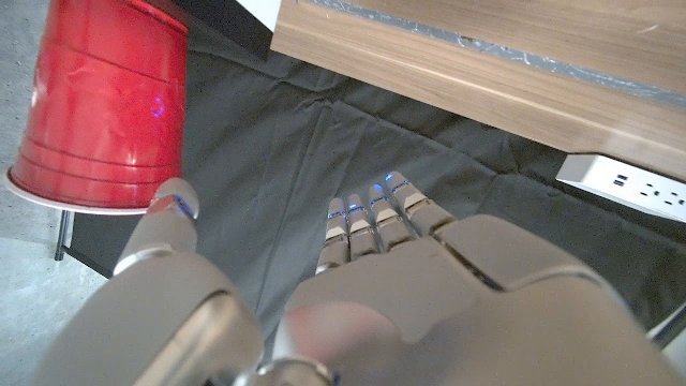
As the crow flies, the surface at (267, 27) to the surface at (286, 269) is twenty-three inches.
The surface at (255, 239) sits twenty-seven inches from the camera.
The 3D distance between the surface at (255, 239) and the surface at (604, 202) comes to thirty-one inches.
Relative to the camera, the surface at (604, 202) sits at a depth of eighteen inches.
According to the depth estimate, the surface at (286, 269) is twenty-six inches from the camera.
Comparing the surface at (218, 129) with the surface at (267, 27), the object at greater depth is the surface at (218, 129).
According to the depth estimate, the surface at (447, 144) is twenty inches from the camera.
